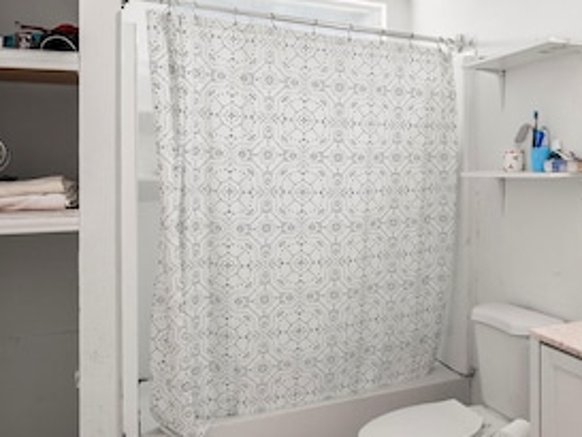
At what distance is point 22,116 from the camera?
119 inches

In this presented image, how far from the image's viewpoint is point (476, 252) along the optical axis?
2.79 m

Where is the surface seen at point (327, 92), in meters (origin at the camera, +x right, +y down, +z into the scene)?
(0.17, -0.54, 2.61)

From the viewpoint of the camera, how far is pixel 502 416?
2227mm

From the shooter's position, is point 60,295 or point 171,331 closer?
point 171,331

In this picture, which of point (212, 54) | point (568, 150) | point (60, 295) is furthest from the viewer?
point (60, 295)

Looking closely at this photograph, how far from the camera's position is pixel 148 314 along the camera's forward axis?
118 inches

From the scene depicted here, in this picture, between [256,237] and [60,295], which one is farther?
[60,295]

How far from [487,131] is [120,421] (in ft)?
6.12

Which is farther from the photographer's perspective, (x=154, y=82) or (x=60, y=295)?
(x=60, y=295)

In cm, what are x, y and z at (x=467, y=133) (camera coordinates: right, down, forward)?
(86, -41, 284)

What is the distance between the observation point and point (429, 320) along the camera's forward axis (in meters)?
2.83

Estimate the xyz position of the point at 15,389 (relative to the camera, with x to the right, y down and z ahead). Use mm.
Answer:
(-1144, 735, 3132)

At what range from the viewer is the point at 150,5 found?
10.2 ft

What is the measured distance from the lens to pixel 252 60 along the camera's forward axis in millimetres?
2507

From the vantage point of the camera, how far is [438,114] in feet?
9.04

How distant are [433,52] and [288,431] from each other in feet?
5.80

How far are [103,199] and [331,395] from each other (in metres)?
1.22

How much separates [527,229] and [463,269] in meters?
0.58

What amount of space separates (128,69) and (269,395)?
138 cm

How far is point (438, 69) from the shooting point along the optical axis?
9.00 ft

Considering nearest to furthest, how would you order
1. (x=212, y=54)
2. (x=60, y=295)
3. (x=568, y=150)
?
(x=568, y=150) < (x=212, y=54) < (x=60, y=295)

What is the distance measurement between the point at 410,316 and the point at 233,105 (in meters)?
1.22
